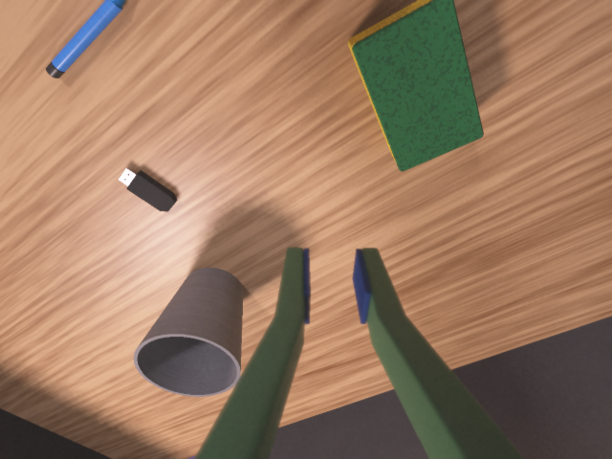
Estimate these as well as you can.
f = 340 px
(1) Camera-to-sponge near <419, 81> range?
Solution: 21.0 centimetres.
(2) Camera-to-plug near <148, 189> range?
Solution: 28.8 centimetres.
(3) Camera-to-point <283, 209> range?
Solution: 30.7 centimetres.
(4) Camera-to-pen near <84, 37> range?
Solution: 22.3 centimetres.
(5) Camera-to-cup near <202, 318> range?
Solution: 28.1 centimetres.
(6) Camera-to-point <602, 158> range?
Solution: 27.4 centimetres.
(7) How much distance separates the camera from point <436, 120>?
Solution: 22.3 centimetres.
